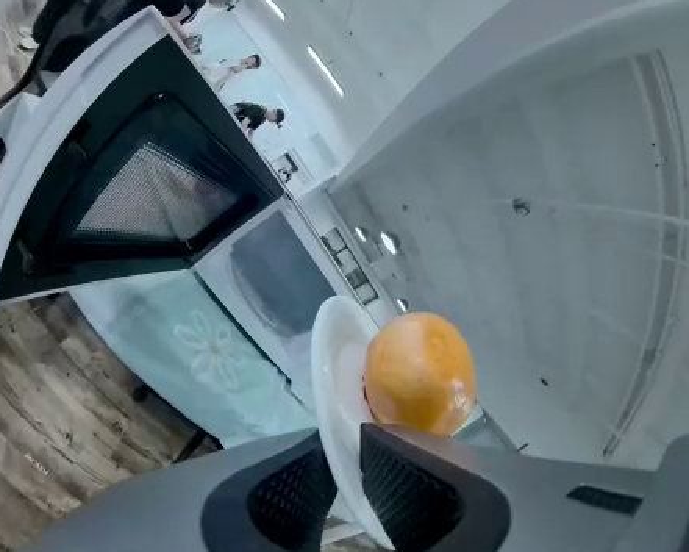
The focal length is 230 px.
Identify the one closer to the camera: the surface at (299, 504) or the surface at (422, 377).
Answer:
the surface at (299, 504)
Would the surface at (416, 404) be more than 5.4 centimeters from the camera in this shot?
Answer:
yes
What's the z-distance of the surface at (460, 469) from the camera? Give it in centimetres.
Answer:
5.4 centimeters
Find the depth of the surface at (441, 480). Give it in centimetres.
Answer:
5.3 centimeters
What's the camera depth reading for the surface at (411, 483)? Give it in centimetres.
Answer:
6.3 centimeters
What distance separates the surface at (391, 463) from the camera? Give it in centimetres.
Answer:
7.4 centimeters
